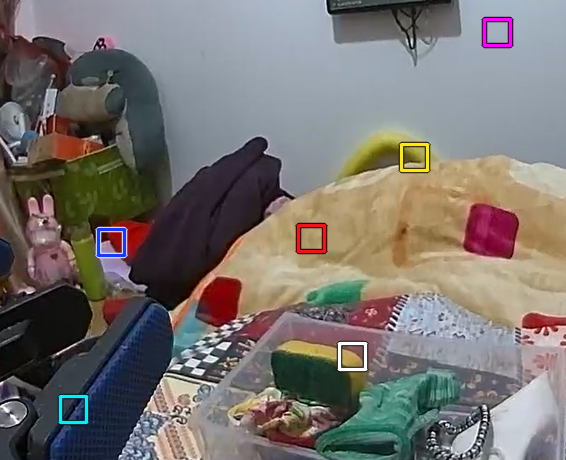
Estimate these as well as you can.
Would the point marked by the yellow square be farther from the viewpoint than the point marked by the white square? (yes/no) yes
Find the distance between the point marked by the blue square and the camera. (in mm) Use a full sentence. From where the picture was taken, the point marked by the blue square is about 1391mm away.
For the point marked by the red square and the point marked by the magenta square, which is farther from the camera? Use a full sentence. Of the point marked by the red square and the point marked by the magenta square, the camera is farther from the point marked by the magenta square.
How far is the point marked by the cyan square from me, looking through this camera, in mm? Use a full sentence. The range from the camera to the point marked by the cyan square is 83mm.
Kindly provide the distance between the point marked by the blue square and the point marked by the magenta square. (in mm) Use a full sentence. The point marked by the blue square and the point marked by the magenta square sit about 1282mm from each other.
